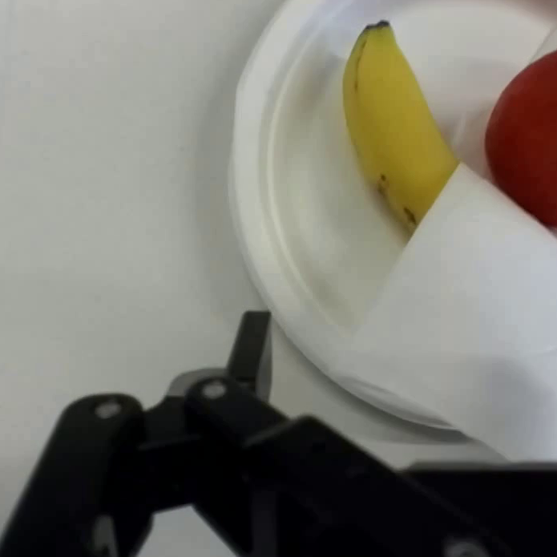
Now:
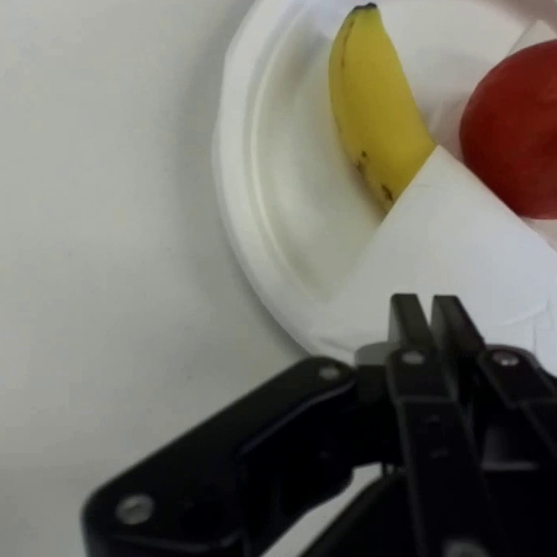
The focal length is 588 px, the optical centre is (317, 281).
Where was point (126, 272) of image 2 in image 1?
[151, 311]
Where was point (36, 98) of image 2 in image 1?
[54, 146]
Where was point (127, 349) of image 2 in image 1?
[158, 388]
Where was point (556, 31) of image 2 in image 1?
out of view
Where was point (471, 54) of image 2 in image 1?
[494, 60]
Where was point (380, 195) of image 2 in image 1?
[403, 217]
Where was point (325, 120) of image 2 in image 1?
[343, 142]
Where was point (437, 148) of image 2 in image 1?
[460, 166]
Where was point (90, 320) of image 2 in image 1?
[119, 361]
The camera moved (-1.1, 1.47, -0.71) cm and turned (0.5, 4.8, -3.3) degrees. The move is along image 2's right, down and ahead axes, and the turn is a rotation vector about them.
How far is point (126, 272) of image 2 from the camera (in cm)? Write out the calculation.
Same point in image 1: (151, 311)
Lens distortion: small
Without the rotation = (151, 311) rotated by (-0.5, -4.8, 3.3) degrees = (95, 306)
Shift in y = 306 - 272 = 34 px
Pixels from centre = 306 - 281 = 25 px
Depth = (focal length * move down - pixels from centre * move ahead) / shift = (588 * 1.47 - 25 * (-0.71)) / 34 = (864.36 - (-17.75)) / 34 = 882.11 / 34 = 25.9 cm
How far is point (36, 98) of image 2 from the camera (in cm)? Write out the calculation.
Same point in image 1: (54, 146)
Lens distortion: small
Without the rotation = (54, 146) rotated by (-0.5, -4.8, 3.3) degrees = (2, 129)
Shift in x = 2 - 36 = -34 px
Pixels from centre = 2 - 317 = -315 px
Depth = (focal length * move right - pixels from centre * move ahead) / shift = (588 * (-1.1) - (-315) * (-0.71)) / (-34) = (-646.8 - 223.65) / (-34) = -870.45 / (-34) = 25.6 cm
